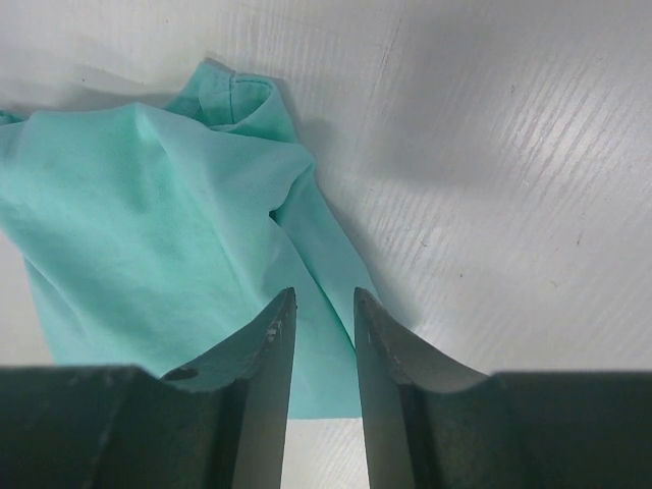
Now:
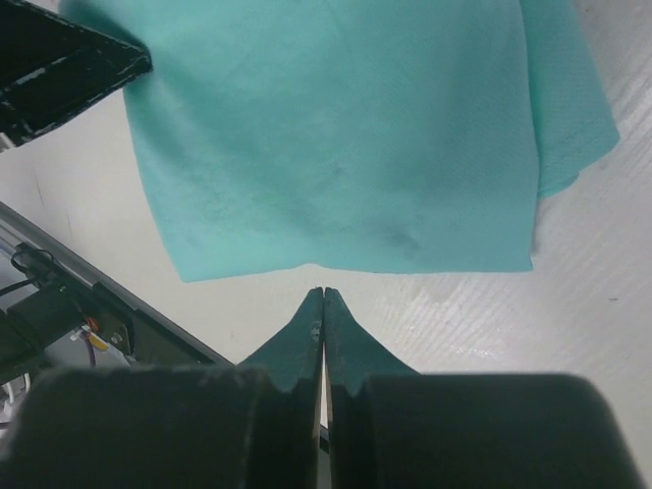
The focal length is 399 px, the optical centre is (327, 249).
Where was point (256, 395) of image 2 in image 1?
on the gripper
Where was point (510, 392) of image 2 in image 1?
on the gripper
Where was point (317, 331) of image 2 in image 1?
on the gripper
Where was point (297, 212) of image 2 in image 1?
hidden
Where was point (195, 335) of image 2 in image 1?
hidden
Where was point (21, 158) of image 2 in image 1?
out of view
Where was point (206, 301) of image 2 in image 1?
hidden
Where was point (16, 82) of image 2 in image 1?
moved
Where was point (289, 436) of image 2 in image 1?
on the gripper
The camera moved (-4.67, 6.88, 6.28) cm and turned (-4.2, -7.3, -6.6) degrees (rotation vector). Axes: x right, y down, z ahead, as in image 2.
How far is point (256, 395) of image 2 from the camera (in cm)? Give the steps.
Same point in image 1: it moves with the camera, so can't triangulate
Depth by eye ≈ 3.3 cm
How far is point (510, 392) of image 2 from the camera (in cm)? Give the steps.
Same point in image 1: it moves with the camera, so can't triangulate
Depth by eye ≈ 3.2 cm
